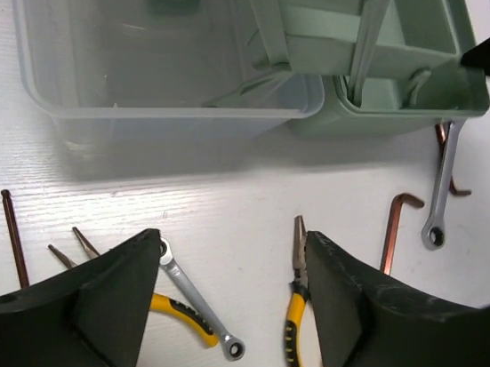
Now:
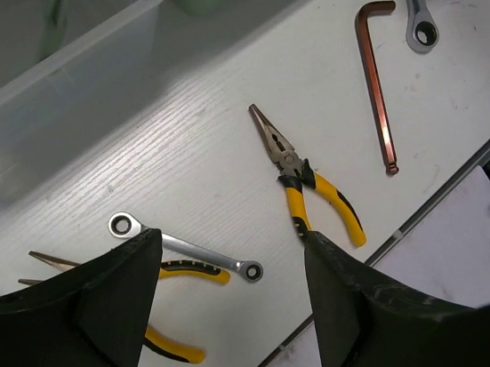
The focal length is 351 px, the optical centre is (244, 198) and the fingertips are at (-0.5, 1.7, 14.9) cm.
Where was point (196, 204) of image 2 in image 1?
[221, 266]
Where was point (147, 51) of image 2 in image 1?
[249, 136]
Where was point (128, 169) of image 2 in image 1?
[186, 208]
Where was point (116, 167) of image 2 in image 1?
[179, 202]
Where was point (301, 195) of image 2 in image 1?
[304, 305]
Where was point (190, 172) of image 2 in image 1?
[230, 239]
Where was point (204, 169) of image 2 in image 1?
[242, 242]
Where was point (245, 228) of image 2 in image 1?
[247, 308]
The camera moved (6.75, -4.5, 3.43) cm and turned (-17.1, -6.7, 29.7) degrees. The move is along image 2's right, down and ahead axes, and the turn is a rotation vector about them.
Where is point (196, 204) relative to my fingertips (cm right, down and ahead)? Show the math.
Match in image 1: (221, 266)
Lens distortion: small
With the camera's turn undone = (221, 266) rotated by (17.1, 6.7, -29.7) degrees = (270, 157)
Shift in x = 270 - 196 = 74 px
Pixels from centre = 270 - 244 = 26 px
Depth = (focal length * move right - pixels from centre * move ahead) / shift = (351 * 6.75 - 26 * 3.43) / 74 = (2369.25 - 89.18) / 74 = 2280.07 / 74 = 30.8 cm
Right of the camera = (x - centre x) * depth / focal length = (196 - 244) * 30.8 / 351 = -4.2 cm
Down from the camera = (y - centre y) * depth / focal length = (204 - 198) * 30.8 / 351 = 0.5 cm
From the fingertips = (right, down, depth) - fingertips = (-4.2, 0.5, 30.8) - (-0.5, 1.7, 14.9) = (-3.7, -1.2, 15.9) cm
Between the fingers? no
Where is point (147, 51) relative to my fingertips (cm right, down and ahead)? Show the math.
Match in image 1: (249, 136)
Lens distortion: small
With the camera's turn undone = (249, 136) rotated by (17.1, 6.7, -29.7) degrees = (228, 18)
Shift in x = 228 - 147 = 81 px
Pixels from centre = 228 - 244 = -16 px
Depth = (focal length * move right - pixels from centre * move ahead) / shift = (351 * 6.75 - (-16) * 3.43) / 81 = (2369.25 - (-54.88)) / 81 = 2424.13 / 81 = 29.9 cm
Right of the camera: about -8.3 cm
Down from the camera: about -12.7 cm
From the fingertips = (right, down, depth) - fingertips = (-8.3, -12.7, 29.9) - (-0.5, 1.7, 14.9) = (-7.8, -14.4, 15.0) cm
Between the fingers? no
